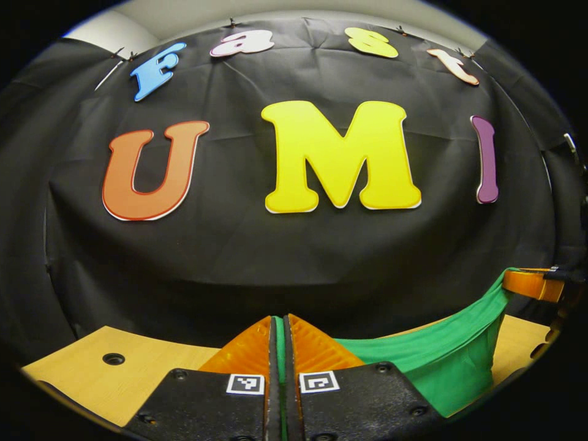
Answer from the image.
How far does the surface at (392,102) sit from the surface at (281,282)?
Approx. 551mm
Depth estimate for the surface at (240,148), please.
Approx. 367mm
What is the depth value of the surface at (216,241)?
Approx. 331mm
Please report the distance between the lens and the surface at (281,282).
Approx. 339mm
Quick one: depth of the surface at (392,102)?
Approx. 374mm
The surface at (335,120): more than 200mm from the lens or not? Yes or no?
Yes
